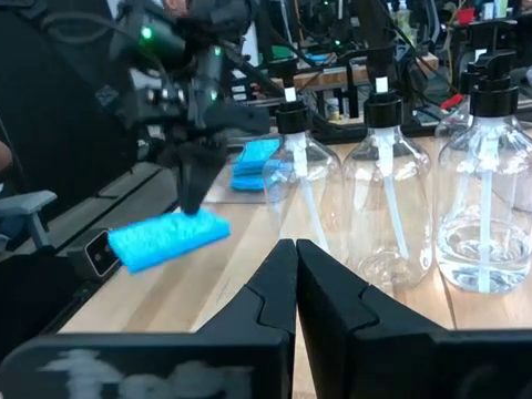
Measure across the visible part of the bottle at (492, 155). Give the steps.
True size ≈ 18.7 cm
Opposite edges: (473, 290), (507, 51)
Apparent size = √((507 - 473)² + (290 - 51)²) = 241 px
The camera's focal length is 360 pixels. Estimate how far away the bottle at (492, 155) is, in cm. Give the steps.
Depth = focal length × true size / apparent size = 360 × 18.7 / 241 = 27.9 cm
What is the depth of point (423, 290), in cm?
31.4
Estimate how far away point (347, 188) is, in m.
0.284
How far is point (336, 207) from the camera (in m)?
0.305
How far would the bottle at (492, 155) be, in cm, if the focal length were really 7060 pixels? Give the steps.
Depth = focal length × true size / apparent size = 7060 × 18.7 / 241 = 547.8 cm
